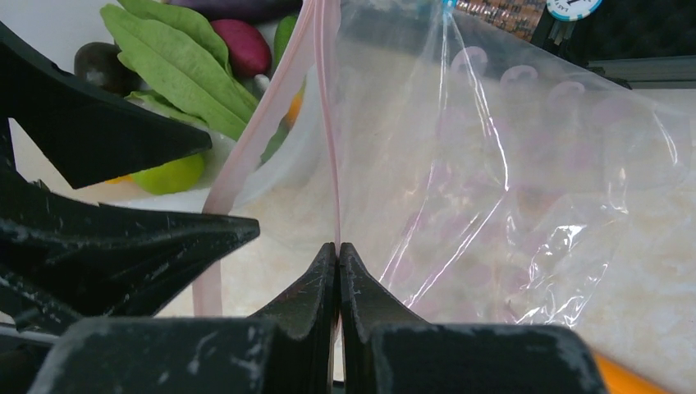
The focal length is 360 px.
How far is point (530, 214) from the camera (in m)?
0.34
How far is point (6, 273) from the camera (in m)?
0.10
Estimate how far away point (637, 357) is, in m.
0.31
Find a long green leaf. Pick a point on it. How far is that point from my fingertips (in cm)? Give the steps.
Where the fingertips would meet: at (338, 248), depth ≈ 14.9 cm
Long green leaf: at (175, 66), depth ≈ 34.0 cm
Forward = object depth - fingertip depth = 34.0 - 14.9 = 19.1 cm
Right of the fingertips ≈ -16.3 cm
Down from the fingertips ≈ -14.9 cm
Total distance = sqrt(forward^2 + right^2 + down^2) = sqrt(19.1^2 + (-16.3)^2 + (-14.9)^2) = 29.2 cm
